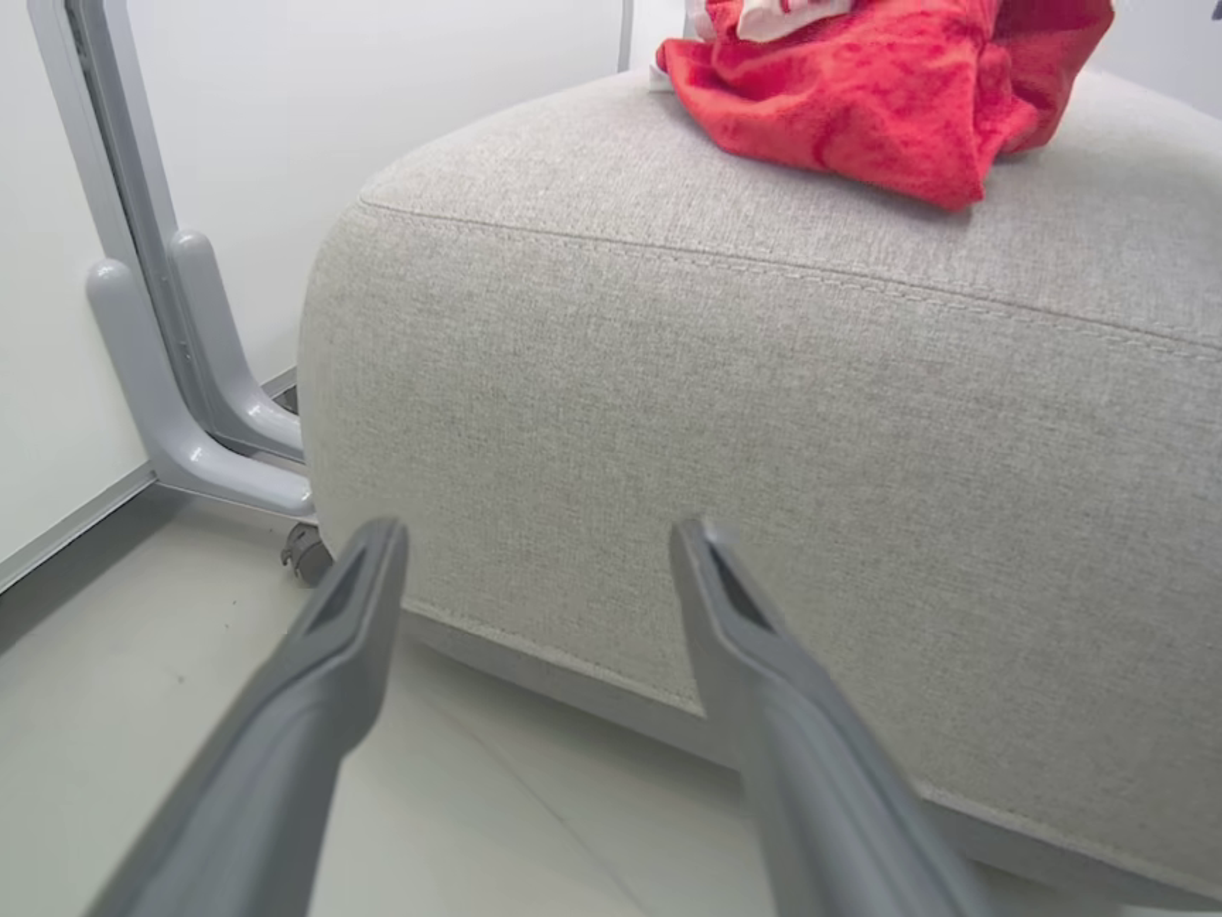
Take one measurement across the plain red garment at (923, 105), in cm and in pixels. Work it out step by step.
Actual size ≈ 14.9 cm
Edge pixels: (685, 105), (1064, 105)
Size in pixels = 1064 − 685 = 379 px
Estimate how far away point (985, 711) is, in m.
0.271
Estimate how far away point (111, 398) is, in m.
0.527
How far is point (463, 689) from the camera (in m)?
0.498
